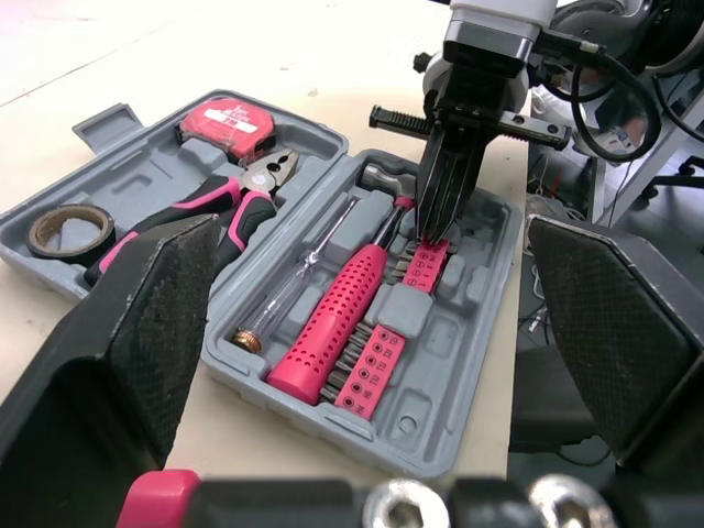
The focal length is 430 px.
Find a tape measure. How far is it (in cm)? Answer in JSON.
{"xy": [231, 119], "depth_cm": 32.5}
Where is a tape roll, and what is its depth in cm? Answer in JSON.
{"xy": [68, 230], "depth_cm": 23.7}
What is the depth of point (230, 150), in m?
0.304
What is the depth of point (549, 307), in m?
0.089
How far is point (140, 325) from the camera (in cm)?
6.1
